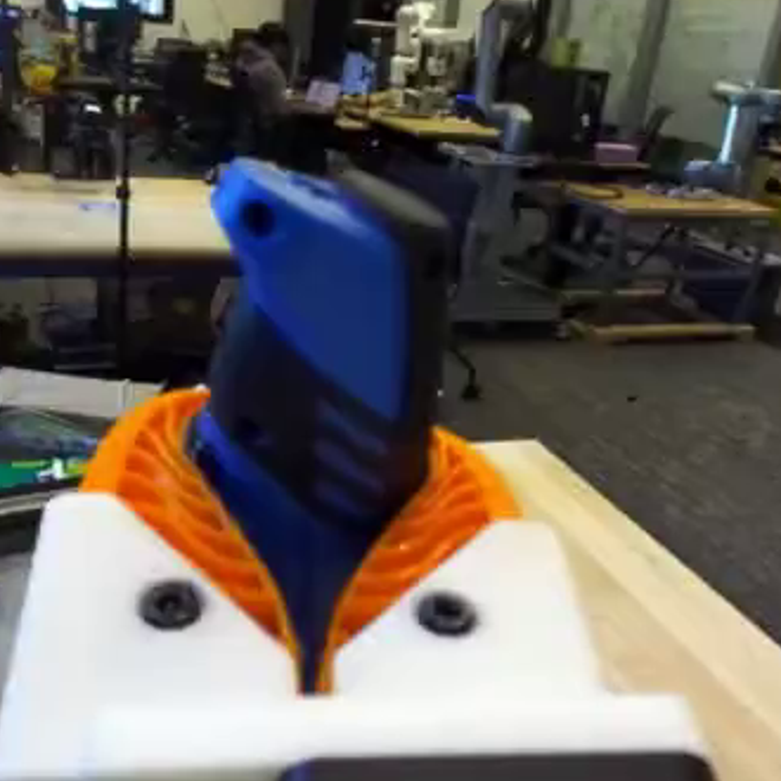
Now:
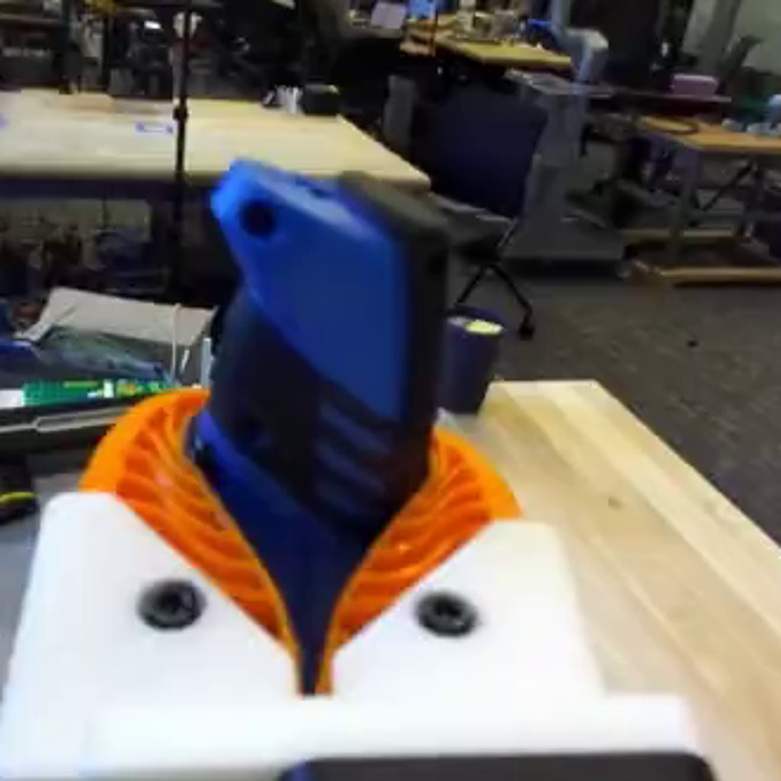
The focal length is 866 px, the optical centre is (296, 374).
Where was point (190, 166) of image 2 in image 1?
[134, 243]
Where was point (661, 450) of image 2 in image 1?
[602, 505]
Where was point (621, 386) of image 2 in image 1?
[563, 444]
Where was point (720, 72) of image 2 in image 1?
[639, 140]
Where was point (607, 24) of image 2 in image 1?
[529, 99]
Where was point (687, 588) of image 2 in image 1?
[634, 639]
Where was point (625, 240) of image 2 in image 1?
[562, 300]
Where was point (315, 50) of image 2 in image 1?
[255, 127]
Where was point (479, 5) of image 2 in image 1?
[408, 83]
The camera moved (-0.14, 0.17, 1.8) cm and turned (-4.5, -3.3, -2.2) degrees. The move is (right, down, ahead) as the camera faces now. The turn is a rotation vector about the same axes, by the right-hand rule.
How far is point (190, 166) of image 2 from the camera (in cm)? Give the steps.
Match in image 1: (134, 243)
Lens distortion: small
With the camera's turn undone = (134, 243) rotated by (4.5, 3.3, 2.2) degrees = (190, 169)
Parallax in y = 169 − 166 = 3 px, too small to triangulate
Depth ≈ 224.3 cm
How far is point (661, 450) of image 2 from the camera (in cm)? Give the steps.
Match in image 1: (602, 505)
Lens distortion: small
With the camera's turn undone = (602, 505) rotated by (4.5, 3.3, 2.2) degrees = (652, 451)
Parallax in x = 652 − 661 = -9 px, too small to triangulate
Depth ≈ 92.3 cm
